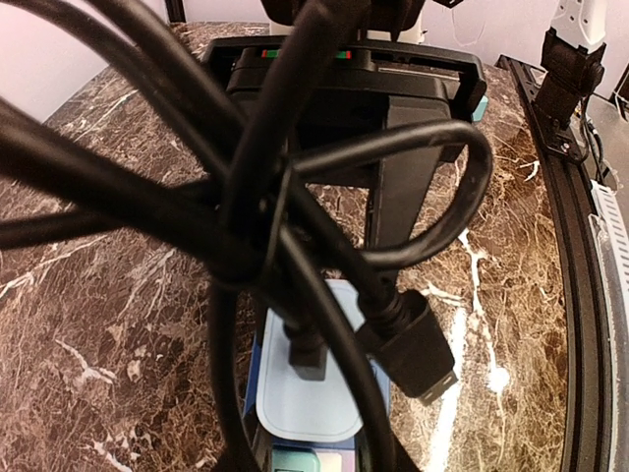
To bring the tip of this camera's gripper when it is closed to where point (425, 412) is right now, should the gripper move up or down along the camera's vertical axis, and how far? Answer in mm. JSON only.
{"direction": "down", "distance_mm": 64}

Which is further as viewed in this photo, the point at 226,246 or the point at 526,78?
the point at 526,78

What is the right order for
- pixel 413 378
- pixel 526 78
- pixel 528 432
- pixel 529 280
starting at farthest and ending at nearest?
pixel 526 78
pixel 529 280
pixel 528 432
pixel 413 378

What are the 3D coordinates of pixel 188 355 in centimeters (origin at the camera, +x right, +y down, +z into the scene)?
(-8.4, 8.4, 22.0)

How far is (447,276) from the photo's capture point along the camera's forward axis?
0.842 ft

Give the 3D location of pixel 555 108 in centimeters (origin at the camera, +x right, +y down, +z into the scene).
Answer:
(35.5, -18.3, 36.4)

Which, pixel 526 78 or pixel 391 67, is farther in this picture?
pixel 526 78

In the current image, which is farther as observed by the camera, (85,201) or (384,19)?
(384,19)

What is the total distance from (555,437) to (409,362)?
237mm

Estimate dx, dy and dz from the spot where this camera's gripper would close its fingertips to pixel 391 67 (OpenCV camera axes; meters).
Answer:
(0.025, -0.108, 0.004)

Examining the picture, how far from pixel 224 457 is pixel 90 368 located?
213 millimetres

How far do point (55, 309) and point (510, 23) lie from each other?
819 mm

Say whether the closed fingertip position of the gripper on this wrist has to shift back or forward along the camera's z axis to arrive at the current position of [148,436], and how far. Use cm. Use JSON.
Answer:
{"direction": "forward", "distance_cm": 9.2}

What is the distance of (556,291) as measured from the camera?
24.6 centimetres

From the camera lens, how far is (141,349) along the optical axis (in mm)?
220

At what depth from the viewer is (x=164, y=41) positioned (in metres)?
0.038

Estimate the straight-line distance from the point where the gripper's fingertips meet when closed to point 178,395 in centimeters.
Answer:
15.3

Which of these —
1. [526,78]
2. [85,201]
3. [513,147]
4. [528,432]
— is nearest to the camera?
[85,201]

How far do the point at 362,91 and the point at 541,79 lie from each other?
63.1cm

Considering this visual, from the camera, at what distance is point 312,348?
6.9cm

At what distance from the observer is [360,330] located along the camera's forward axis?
64 millimetres

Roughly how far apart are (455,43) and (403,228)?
0.662 meters

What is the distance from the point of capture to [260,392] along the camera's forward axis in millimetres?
80

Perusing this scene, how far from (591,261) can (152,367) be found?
0.415 metres

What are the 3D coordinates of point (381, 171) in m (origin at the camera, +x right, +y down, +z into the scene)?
(0.021, -0.018, 0.089)

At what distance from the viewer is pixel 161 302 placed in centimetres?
24.3

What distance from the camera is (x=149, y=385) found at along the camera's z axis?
0.205 meters
